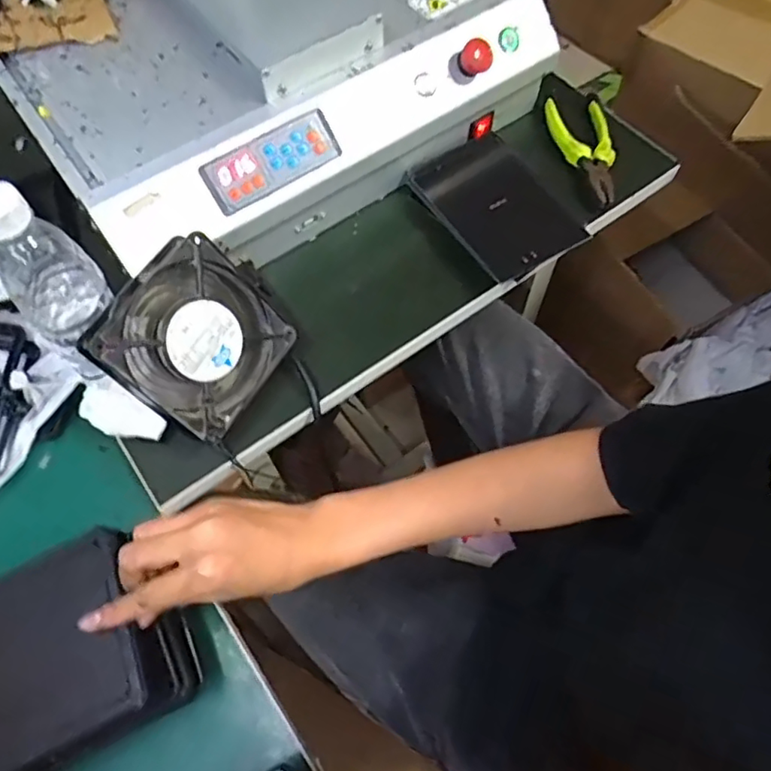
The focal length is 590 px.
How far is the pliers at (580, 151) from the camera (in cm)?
60.1
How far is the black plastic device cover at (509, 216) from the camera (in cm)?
56.8
